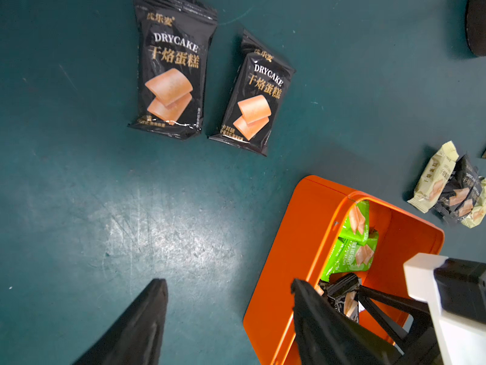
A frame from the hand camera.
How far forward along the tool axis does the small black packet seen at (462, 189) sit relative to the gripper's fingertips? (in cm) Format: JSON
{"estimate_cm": 19}
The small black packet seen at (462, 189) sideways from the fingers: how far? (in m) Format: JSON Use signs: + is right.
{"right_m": 0.33}
